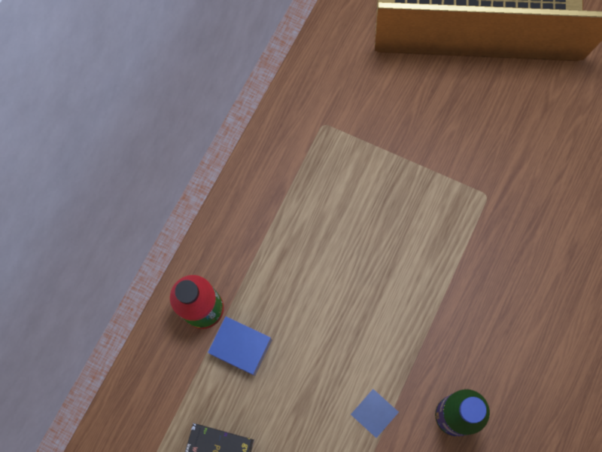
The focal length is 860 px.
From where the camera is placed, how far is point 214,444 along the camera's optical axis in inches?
45.68

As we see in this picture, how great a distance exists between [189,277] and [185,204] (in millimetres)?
790

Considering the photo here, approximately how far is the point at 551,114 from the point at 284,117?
1.323 ft

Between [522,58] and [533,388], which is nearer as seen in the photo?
[533,388]

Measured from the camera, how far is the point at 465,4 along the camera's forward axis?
1.334 meters

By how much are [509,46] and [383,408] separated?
556 mm

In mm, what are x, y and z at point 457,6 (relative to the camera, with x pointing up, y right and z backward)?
(288, 206, -1125)

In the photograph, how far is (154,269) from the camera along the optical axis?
189.1 centimetres

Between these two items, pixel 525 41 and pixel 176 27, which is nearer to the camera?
pixel 525 41

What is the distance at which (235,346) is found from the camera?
3.937 ft

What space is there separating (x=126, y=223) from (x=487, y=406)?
0.881 meters

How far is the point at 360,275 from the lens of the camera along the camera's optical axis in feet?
4.088

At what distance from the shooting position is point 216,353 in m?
1.199

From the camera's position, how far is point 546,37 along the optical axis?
1.208m

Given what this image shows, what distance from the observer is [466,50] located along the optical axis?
129.2 cm

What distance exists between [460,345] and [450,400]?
0.512 ft

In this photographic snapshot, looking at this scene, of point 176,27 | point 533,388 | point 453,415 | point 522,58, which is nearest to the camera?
point 453,415

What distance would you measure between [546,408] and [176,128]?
904mm

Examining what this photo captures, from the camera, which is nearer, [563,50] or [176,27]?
[563,50]

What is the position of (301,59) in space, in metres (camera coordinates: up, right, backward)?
(0.260, 0.001, -1.339)

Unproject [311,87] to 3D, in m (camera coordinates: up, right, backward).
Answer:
(0.215, 0.016, -1.326)

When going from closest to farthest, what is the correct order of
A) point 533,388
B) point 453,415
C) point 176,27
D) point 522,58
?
point 453,415
point 533,388
point 522,58
point 176,27

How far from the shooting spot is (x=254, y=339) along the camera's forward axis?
1.201 metres
